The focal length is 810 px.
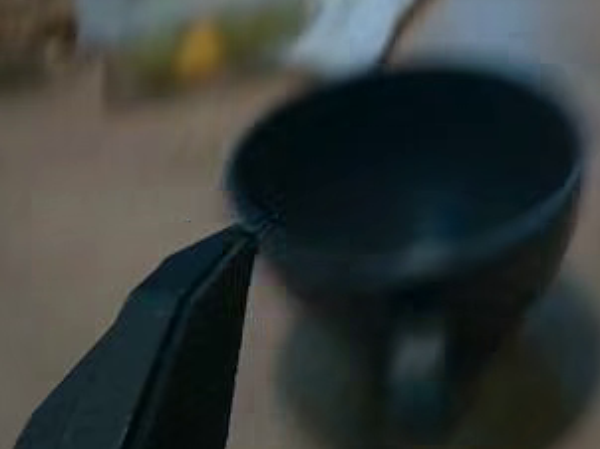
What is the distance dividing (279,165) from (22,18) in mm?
251

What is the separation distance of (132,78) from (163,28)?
54mm

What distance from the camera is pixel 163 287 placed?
9.2 cm

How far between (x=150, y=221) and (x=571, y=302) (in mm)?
172

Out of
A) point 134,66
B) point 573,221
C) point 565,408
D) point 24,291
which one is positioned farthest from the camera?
point 134,66

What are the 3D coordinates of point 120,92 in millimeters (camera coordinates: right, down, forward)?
(-92, -69, 428)

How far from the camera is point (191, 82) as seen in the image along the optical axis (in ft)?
1.375

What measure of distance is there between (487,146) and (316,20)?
0.188m

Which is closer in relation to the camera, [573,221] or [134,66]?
[573,221]

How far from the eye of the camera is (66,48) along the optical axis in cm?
45.0

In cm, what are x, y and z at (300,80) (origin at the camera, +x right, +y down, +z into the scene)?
(0.1, -7.2, 39.7)

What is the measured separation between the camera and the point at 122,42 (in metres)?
0.397

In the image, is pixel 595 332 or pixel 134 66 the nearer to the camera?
pixel 595 332

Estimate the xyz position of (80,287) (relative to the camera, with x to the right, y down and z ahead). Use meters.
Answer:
(-0.080, 0.022, 0.312)

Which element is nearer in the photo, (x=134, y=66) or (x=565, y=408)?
(x=565, y=408)

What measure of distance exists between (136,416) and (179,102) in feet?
1.130

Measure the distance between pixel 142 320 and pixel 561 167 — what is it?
0.155 m

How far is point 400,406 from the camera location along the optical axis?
0.174 metres

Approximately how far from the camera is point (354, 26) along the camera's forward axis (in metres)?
0.400

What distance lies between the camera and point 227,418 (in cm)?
9.9

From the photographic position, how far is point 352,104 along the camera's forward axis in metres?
0.255

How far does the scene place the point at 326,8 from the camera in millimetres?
413

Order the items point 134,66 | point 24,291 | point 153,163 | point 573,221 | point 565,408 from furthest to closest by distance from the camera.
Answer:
point 134,66
point 153,163
point 24,291
point 565,408
point 573,221
